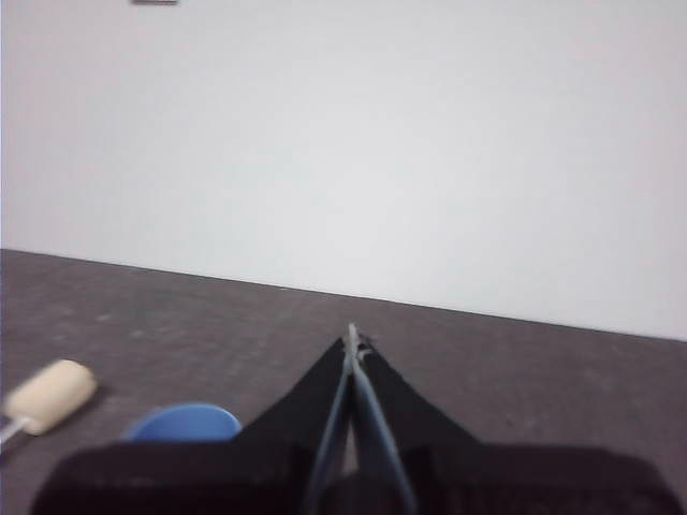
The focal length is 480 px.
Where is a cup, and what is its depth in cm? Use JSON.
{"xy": [181, 423], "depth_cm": 37.3}
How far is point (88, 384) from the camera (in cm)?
50.6
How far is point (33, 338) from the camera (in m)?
0.658
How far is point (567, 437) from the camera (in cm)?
53.2
